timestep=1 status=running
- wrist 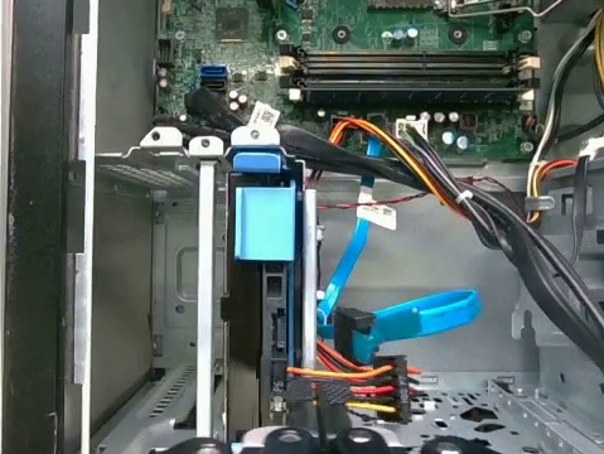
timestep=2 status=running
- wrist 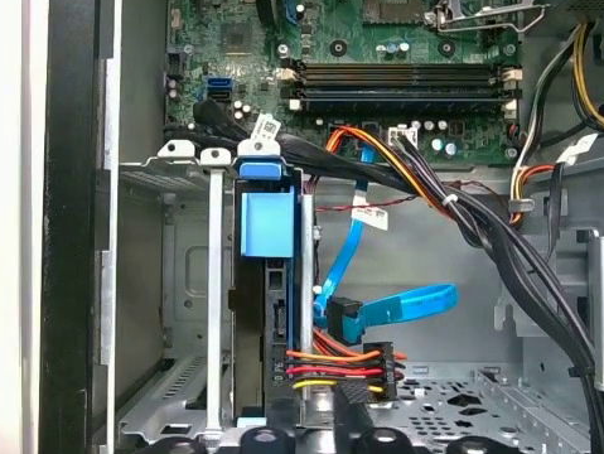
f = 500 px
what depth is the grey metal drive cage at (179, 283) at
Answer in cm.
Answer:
35.7 cm
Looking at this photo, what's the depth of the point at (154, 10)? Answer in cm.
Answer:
30.5 cm
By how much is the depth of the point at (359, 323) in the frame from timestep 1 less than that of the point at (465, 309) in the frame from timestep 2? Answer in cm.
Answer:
15.6 cm
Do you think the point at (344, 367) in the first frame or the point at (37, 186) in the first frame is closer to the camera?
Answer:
the point at (37, 186) in the first frame
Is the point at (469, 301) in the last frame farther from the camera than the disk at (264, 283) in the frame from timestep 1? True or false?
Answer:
true
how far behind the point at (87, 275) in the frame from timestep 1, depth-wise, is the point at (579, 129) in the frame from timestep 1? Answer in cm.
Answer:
16.0 cm
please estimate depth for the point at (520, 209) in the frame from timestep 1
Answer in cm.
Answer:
32.4 cm
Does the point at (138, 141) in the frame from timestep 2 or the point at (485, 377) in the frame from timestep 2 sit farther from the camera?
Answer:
the point at (485, 377) in the frame from timestep 2
